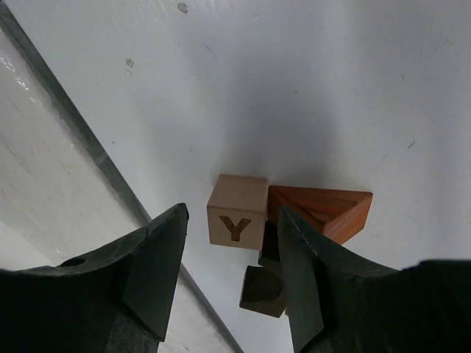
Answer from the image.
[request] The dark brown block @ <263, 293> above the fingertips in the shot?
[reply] No.
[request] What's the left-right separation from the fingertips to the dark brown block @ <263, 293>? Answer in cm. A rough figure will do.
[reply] Probably 2 cm right.
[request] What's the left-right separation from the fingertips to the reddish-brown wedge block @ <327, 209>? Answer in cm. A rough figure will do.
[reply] Probably 5 cm right.
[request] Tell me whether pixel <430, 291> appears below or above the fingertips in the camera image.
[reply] Pixel <430, 291> appears below the fingertips in the camera image.
